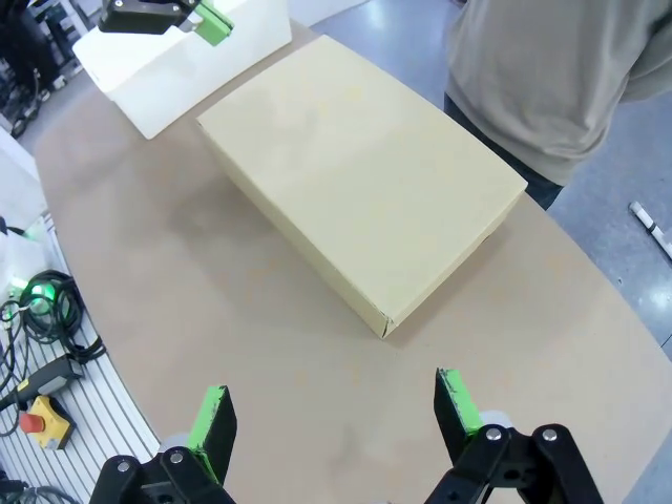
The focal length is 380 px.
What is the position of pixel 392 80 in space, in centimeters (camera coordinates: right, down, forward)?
(7.2, -22.4, 43.0)

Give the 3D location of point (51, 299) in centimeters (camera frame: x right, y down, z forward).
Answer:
(-55.4, 7.4, 60.2)

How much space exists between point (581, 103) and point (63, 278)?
96.4cm

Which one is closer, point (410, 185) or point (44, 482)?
point (410, 185)

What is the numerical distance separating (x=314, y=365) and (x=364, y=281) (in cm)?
15.1

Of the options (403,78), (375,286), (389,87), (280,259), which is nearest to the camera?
(375,286)

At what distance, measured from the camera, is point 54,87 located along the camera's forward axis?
7.134 feet

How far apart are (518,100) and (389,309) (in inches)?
16.89

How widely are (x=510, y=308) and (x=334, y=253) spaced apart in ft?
0.81

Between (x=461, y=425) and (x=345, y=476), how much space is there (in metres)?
0.36

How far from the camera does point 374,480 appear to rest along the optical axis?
0.39 m

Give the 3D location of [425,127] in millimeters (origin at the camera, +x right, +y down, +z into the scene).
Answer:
(103, -151, 402)

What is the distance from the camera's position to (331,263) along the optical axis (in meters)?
0.36

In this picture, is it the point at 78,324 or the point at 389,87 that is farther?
the point at 78,324

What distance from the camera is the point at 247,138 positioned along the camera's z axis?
414 mm

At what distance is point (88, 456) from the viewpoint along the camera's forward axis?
53.9cm

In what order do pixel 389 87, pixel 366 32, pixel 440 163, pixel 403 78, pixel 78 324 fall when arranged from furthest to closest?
1. pixel 366 32
2. pixel 403 78
3. pixel 78 324
4. pixel 389 87
5. pixel 440 163

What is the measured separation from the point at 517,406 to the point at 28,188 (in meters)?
2.00

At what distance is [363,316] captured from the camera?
428mm

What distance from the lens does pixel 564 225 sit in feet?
4.63

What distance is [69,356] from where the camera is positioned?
0.57m

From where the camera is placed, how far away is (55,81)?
2.15 metres

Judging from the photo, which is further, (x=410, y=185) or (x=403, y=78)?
(x=403, y=78)
